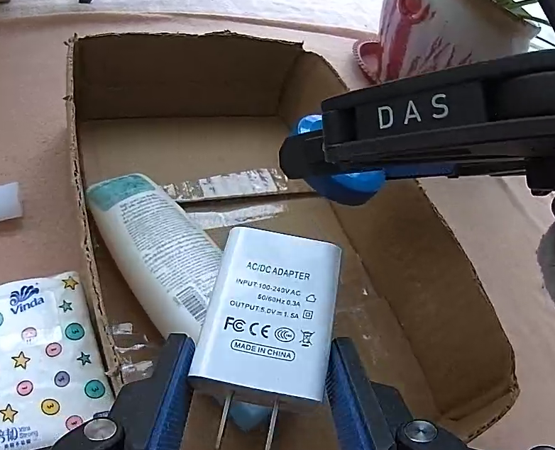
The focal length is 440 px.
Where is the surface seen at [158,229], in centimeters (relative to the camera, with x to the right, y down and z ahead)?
(-5.4, 0.2, 19.5)

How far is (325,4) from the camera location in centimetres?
56.6

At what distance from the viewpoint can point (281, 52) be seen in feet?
0.943

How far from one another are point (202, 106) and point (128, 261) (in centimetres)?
14.7

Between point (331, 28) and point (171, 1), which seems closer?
point (171, 1)

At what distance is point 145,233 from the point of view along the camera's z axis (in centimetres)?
19.2

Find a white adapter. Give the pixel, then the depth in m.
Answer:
[265, 315], 0.114 m

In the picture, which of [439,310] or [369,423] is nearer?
[369,423]

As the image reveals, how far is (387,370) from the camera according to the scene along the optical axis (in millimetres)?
219

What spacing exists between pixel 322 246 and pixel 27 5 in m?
0.403

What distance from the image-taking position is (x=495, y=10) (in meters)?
0.314

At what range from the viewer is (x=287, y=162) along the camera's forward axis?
18.1 cm

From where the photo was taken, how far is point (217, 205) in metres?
0.255

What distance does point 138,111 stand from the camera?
0.273m

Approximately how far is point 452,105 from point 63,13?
15.50 inches

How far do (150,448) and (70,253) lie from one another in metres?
0.161

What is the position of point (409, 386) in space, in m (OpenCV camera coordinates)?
(0.072, 0.087, 0.218)

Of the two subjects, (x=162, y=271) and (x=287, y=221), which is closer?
(x=162, y=271)

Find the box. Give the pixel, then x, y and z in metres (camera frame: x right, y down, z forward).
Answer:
(464, 273), at (0.095, 0.024, 0.207)
